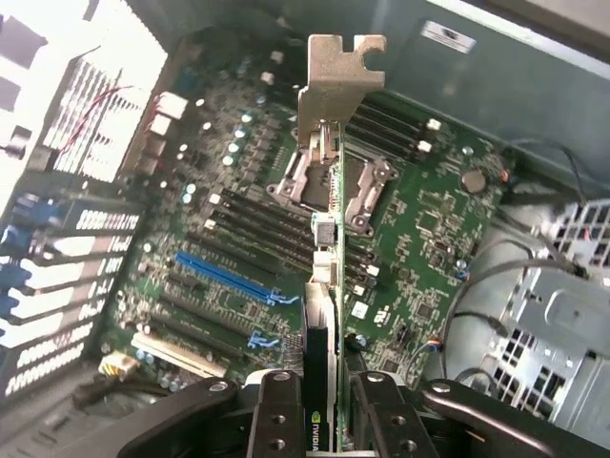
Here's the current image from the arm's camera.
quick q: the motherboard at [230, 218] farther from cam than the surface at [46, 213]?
Yep.
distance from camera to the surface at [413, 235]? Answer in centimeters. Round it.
Maybe 33 centimeters.
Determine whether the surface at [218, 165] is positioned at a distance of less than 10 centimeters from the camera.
Nope.
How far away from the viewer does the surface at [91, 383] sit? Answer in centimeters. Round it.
Looks like 30 centimeters.
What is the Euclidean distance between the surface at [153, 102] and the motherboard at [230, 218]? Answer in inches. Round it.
Roughly 4 inches.
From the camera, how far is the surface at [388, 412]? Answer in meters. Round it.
0.09 meters from the camera.
